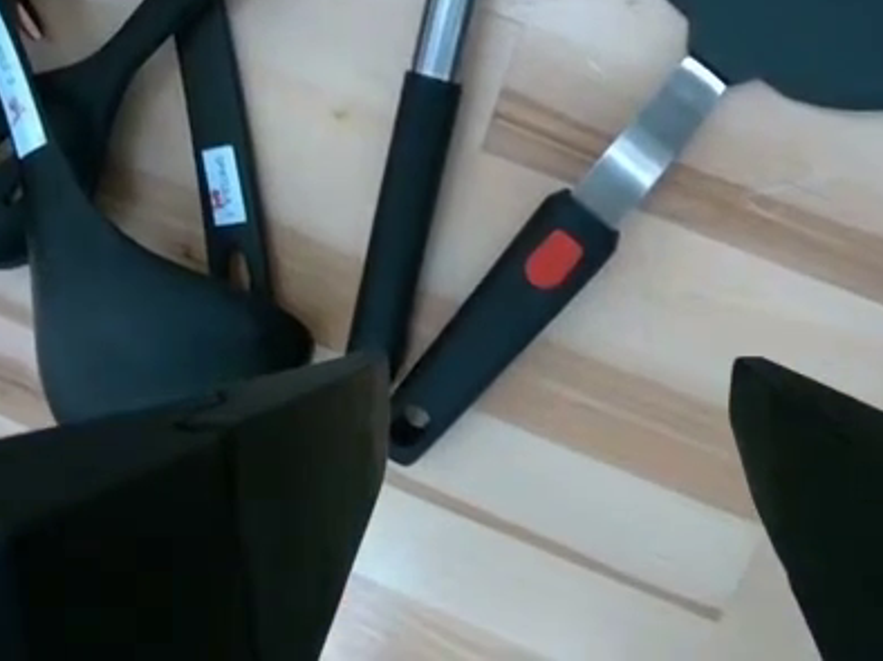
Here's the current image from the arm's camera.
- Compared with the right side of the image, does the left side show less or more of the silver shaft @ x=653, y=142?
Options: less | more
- less
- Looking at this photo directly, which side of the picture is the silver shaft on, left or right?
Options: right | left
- right
